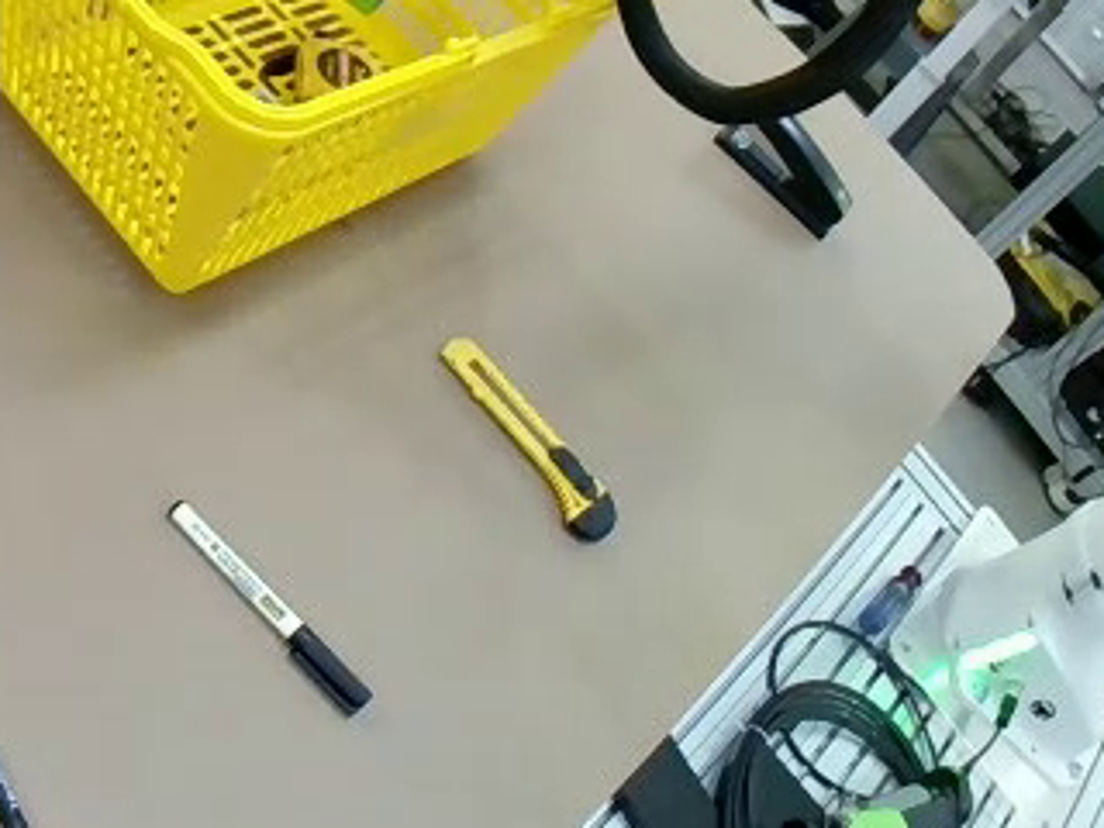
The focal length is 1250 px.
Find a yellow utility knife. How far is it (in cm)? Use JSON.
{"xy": [584, 505], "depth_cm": 71.3}
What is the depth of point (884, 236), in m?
1.003
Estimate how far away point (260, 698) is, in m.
0.595
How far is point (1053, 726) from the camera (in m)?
0.918
